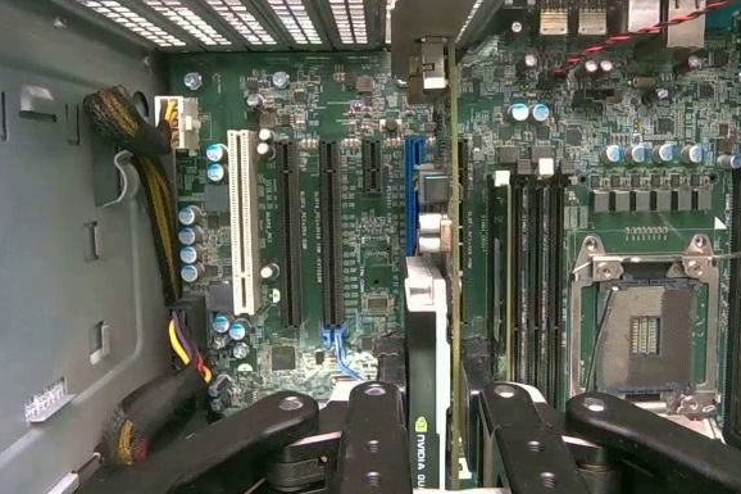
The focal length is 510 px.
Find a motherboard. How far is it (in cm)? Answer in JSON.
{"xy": [350, 91], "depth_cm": 24.3}
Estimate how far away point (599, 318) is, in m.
0.252
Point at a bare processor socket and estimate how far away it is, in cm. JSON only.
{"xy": [646, 330], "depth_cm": 25.4}
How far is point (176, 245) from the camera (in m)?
0.238
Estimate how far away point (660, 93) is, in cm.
23.7
